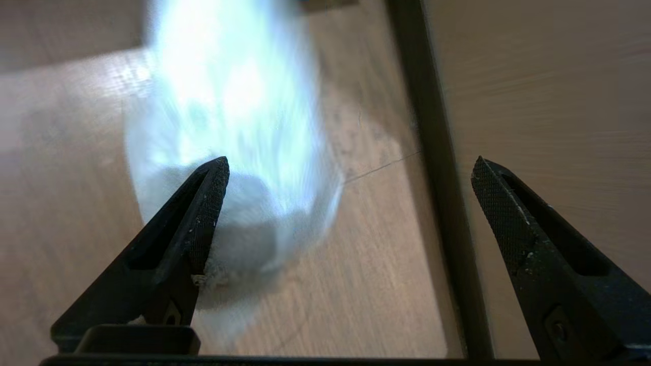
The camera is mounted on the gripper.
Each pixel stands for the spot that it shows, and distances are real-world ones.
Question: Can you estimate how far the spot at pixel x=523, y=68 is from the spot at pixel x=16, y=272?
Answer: Approximately 45.0 centimeters.

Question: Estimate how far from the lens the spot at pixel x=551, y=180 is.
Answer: Roughly 27.6 centimeters.

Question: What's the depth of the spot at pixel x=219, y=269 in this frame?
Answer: Looks like 34.1 centimeters.

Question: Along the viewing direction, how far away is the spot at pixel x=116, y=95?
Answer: It's about 29.5 centimeters away.

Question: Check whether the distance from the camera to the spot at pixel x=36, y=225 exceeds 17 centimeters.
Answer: yep

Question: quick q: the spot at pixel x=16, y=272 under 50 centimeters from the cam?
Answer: yep

